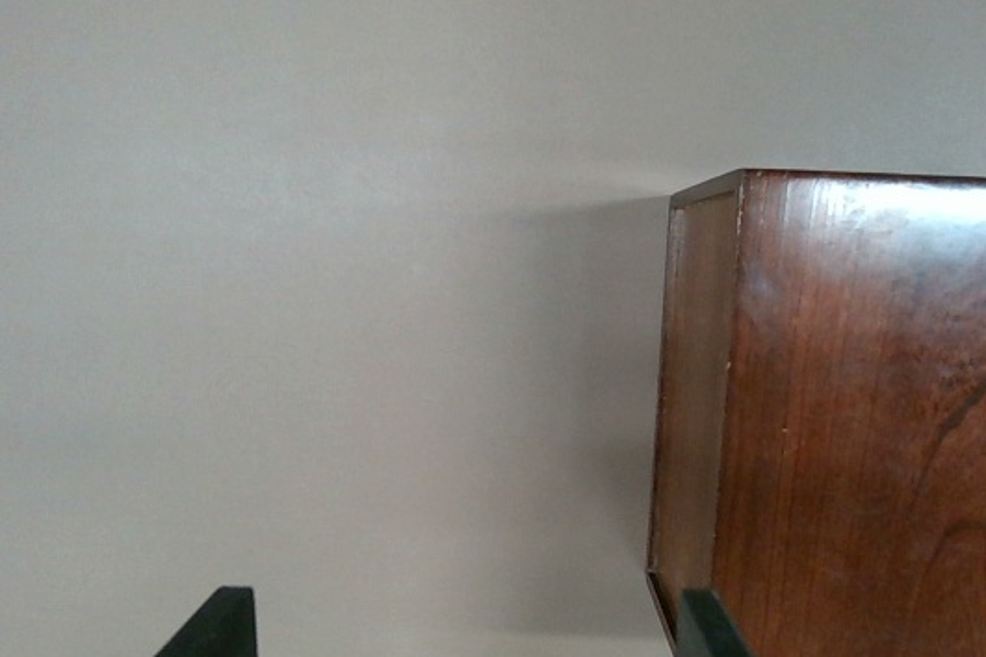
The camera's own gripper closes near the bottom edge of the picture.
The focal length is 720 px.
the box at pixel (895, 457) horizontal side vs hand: Right.
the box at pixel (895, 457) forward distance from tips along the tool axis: 26.2 cm.
